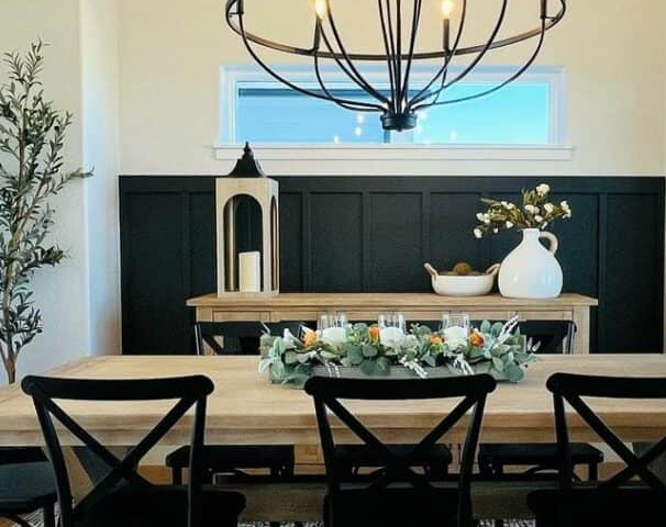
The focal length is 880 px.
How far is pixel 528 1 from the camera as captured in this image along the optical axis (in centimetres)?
487

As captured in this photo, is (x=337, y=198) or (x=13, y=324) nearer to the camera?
(x=13, y=324)

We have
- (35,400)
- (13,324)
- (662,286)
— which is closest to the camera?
(35,400)

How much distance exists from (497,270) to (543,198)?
450mm

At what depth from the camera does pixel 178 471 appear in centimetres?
325

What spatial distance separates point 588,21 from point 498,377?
2868mm

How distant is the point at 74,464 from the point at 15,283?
6.40 ft

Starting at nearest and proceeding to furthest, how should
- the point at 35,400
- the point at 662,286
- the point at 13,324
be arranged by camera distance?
the point at 35,400 → the point at 13,324 → the point at 662,286

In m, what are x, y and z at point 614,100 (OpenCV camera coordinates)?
(1.58, -0.91, 4.88)

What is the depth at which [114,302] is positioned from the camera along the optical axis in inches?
193

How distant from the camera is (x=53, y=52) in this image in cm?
439

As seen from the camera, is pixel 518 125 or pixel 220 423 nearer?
pixel 220 423

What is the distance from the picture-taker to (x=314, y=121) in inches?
198

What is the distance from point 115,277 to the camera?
4922mm

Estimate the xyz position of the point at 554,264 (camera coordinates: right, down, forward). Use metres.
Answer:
(1.13, 0.00, 4.42)

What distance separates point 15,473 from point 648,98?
379cm

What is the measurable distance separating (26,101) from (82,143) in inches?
12.6

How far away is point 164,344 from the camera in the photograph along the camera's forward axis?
502 cm

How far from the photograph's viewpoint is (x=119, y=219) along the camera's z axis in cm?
498

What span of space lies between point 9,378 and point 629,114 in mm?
3516

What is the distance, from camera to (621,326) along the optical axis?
192 inches

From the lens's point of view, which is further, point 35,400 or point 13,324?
point 13,324

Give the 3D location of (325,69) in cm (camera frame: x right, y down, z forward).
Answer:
(-4, -110, 504)
